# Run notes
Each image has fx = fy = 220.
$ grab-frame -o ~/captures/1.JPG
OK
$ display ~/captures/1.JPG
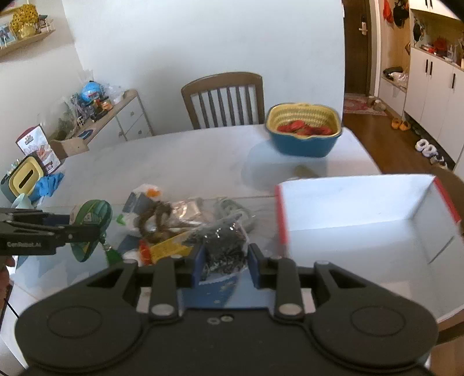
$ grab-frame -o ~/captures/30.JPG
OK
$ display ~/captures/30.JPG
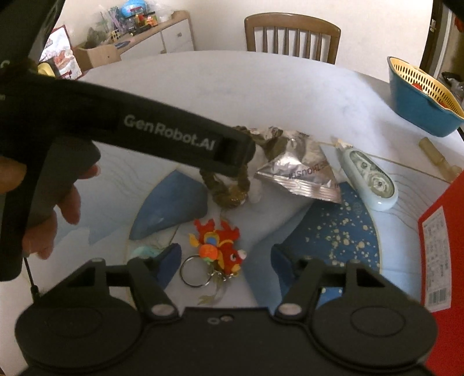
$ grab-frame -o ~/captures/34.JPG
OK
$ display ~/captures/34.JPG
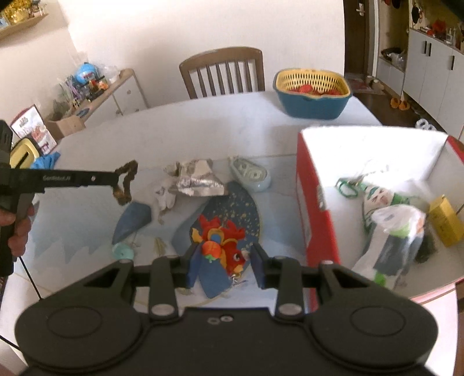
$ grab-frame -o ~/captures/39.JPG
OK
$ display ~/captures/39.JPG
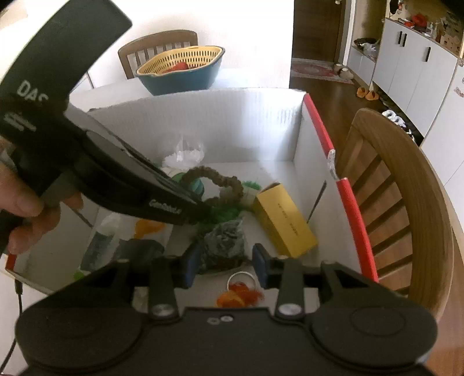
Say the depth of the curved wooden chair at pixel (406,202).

27.3cm

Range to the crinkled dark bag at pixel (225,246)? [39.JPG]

20.1cm

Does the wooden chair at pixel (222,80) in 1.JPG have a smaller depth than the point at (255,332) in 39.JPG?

No

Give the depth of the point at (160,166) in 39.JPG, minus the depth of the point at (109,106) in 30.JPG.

22.9cm

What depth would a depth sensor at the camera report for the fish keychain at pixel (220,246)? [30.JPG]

17.3cm

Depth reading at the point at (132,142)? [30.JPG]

8.0cm

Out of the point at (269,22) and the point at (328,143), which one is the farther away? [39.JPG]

The point at (269,22)

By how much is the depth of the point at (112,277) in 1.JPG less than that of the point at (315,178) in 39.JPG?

11.7cm

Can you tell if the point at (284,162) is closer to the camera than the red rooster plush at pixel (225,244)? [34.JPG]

No

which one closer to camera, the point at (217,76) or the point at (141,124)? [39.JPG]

The point at (141,124)

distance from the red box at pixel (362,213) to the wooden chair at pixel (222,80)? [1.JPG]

104.2cm

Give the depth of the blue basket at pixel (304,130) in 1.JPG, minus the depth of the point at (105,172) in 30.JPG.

21.6cm

